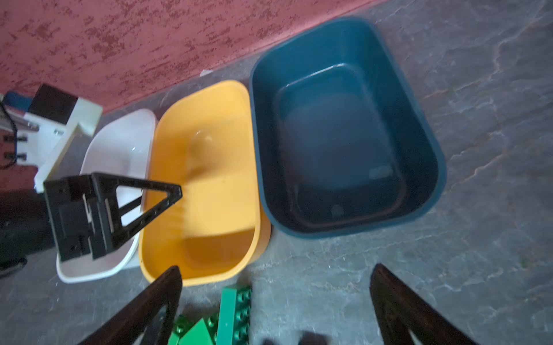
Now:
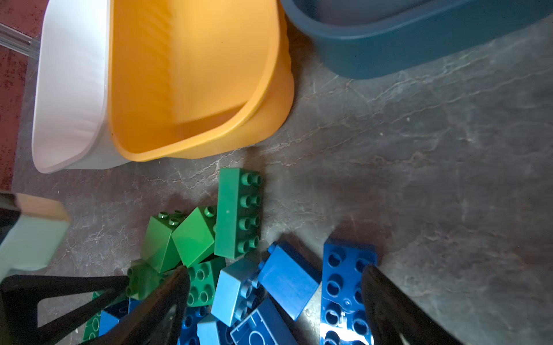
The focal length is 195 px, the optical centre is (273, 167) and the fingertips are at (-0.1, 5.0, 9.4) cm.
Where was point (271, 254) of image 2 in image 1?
out of view
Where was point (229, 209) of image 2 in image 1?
[228, 322]
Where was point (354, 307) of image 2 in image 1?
out of view
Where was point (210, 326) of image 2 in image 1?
out of view
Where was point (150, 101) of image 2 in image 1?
[167, 224]
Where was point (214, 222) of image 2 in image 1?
[215, 332]
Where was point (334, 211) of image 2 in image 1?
[302, 322]
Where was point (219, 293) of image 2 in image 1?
out of view
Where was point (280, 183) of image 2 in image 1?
[264, 296]
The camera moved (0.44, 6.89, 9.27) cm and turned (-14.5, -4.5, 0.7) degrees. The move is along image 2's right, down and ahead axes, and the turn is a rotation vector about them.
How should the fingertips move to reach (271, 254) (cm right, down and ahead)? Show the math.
Match in image 1: out of view, so can't triangulate
Depth by eye ~ 15.1 cm
Right of the camera ~ -0.2 cm
Down from the camera ~ 6.3 cm
Offset = (right, down, depth) - fingertips = (-0.2, 6.3, 15.1) - (-0.1, 5.0, 9.4) = (-0.1, 1.3, 5.7) cm
Between the fingers? no
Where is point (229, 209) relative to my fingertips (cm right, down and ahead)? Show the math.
Match in image 1: (228, 322)
Lens distortion: small, but non-square pixels can throw off triangulation
Depth by eye ~ 15.1 cm
Right of the camera ~ -3.4 cm
Down from the camera ~ 3.0 cm
Offset = (right, down, depth) - fingertips = (-3.4, 3.0, 15.1) - (-0.1, 5.0, 9.4) = (-3.3, -2.0, 5.7) cm
Between the fingers? no
